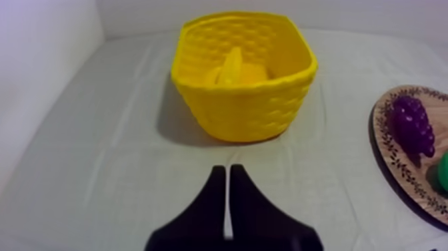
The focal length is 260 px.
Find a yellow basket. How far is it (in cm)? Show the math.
Location: (245, 111)
Edges: (171, 77), (313, 77)
Size in pixels = 313 - 171 = 142 px
True size ≈ 17.5 cm
Distance from the camera = focal length · true size / size in pixels = 260 · 17.5 / 142 = 32.0 cm
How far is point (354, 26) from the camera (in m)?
0.632
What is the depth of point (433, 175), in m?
0.287
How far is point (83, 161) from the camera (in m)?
0.370
